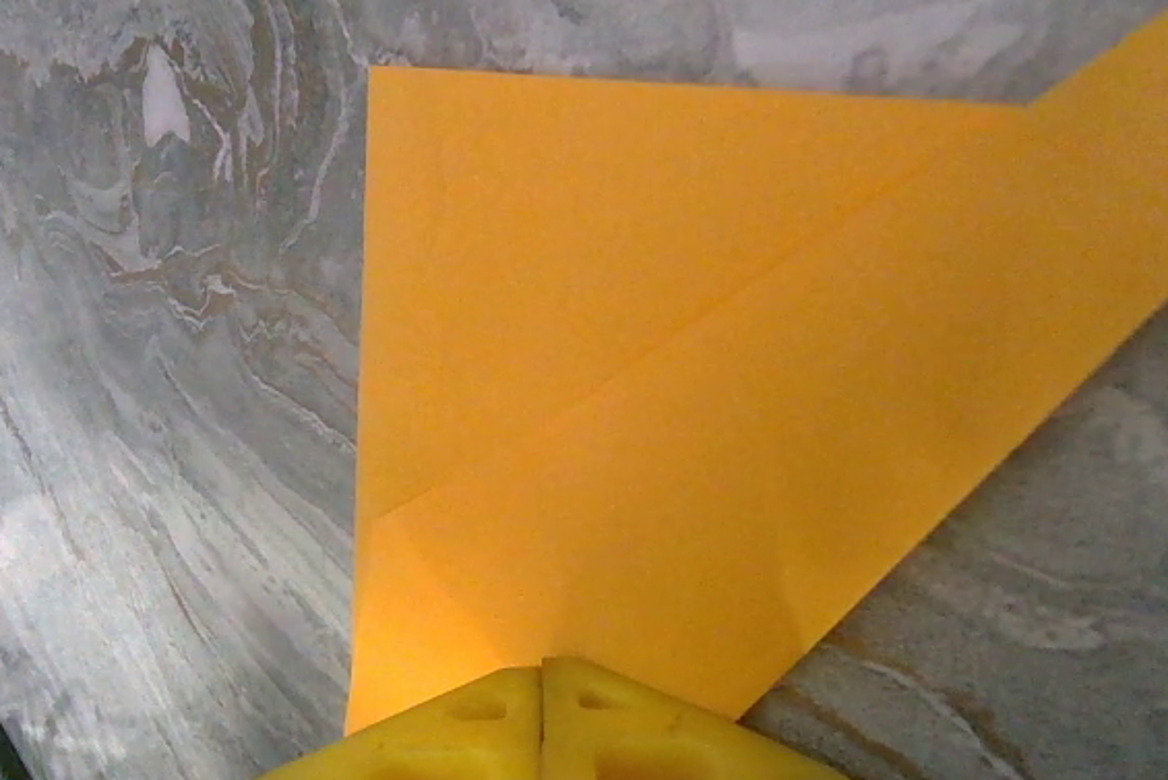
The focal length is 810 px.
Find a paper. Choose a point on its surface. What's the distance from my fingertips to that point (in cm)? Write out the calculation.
Where the fingertips would meet: pixel (543, 704), depth ≈ 9.3 cm
Paper: pixel (703, 344), depth ≈ 7.2 cm
Forward = object depth − fingertip depth = 7.2 − 9.3 = -2.1 cm
Right of the fingertips ≈ 1.4 cm
Down from the fingertips ≈ -4.0 cm
Total distance = √(forward² + right² + down²) = √((-2.1)² + 1.4² + (-4.0)²) = 4.7 cm
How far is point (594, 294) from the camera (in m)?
0.08
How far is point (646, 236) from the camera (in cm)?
7.5
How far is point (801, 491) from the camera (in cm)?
6.8
